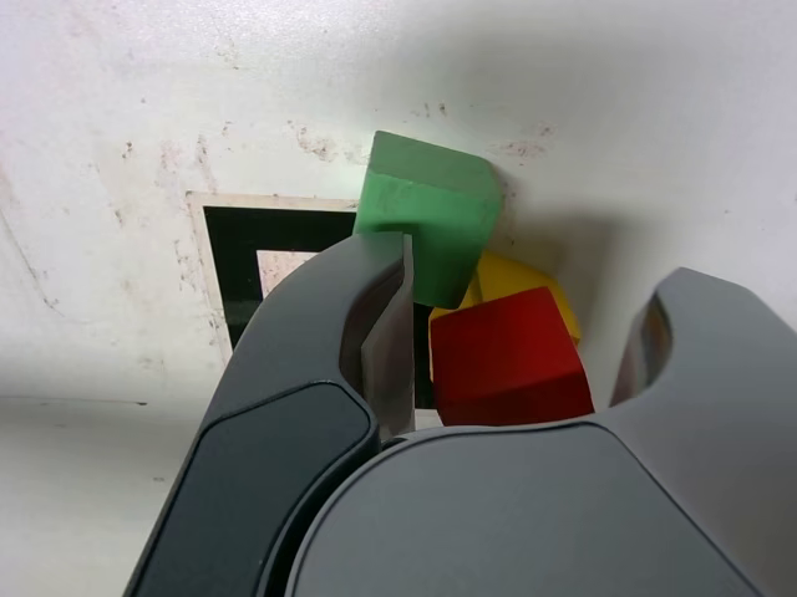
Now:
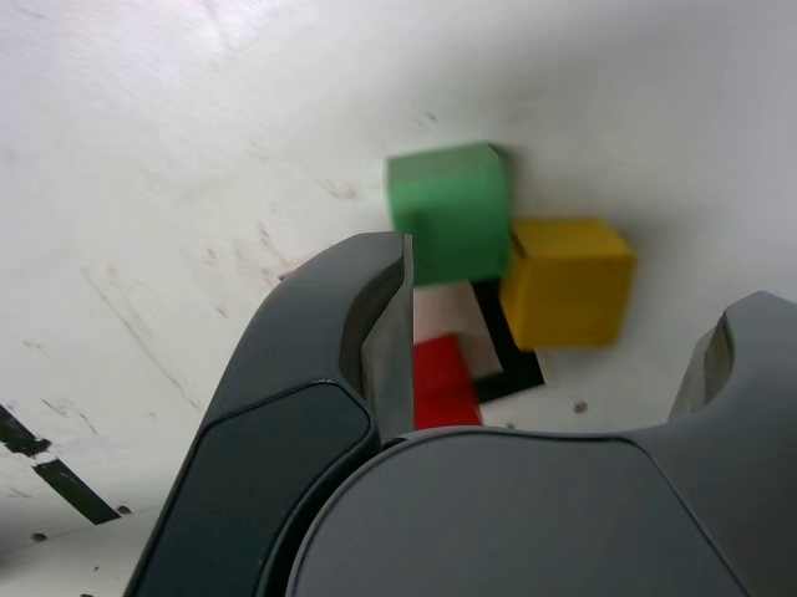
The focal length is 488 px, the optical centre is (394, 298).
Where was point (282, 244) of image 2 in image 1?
[220, 171]
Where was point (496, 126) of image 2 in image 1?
[502, 146]
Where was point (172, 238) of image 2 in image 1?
[85, 109]
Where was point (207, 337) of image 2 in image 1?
[91, 237]
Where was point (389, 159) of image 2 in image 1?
[378, 134]
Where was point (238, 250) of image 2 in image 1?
[164, 157]
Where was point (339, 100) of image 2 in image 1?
[349, 41]
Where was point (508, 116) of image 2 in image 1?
[518, 142]
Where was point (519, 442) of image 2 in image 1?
on the gripper
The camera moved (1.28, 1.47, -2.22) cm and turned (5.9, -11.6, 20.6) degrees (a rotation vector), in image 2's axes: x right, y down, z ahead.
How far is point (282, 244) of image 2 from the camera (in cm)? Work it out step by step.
In image 1: (220, 171)
Lens distortion: small
With the camera's turn undone = (220, 171) rotated by (-5.9, 11.6, -20.6) degrees = (303, 275)
Shift in y = 275 - 244 = 31 px
Pixels from centre = 275 - 298 = -23 px
Depth = (focal length * move down - pixels from centre * move ahead) / shift = (488 * 1.47 - (-23) * (-2.22)) / 31 = (717.36 - 51.06) / 31 = 666.3 / 31 = 21.5 cm
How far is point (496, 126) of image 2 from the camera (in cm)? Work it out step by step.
In image 1: (502, 146)
Lens distortion: small
With the camera's turn undone = (502, 146) rotated by (-5.9, 11.6, -20.6) degrees = (550, 146)
Shift in x = 550 - 496 = 54 px
Pixels from centre = 550 - 394 = 156 px
Depth = (focal length * move right - pixels from centre * move ahead) / shift = (488 * 1.28 - 156 * (-2.22)) / 54 = (624.64 - (-346.32)) / 54 = 970.96 / 54 = 18.0 cm
